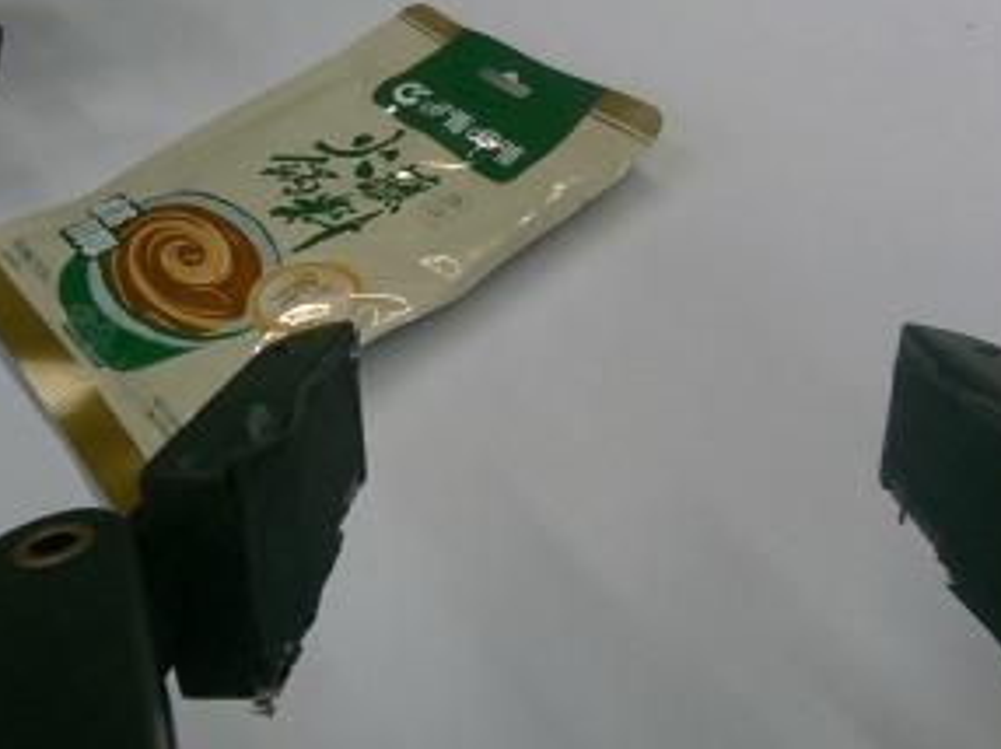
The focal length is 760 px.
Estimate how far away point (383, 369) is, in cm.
20.6
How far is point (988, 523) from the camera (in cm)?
7.7
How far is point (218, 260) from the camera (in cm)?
20.8
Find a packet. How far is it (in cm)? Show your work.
Location: (362, 190)
Endpoints: (30, 379), (525, 56)
Apparent size = √((525 − 30)² + (379 − 56)²) = 591 px
True size ≈ 18.0 cm
Distance = focal length × true size / apparent size = 760 × 18.0 / 591 = 23.1 cm
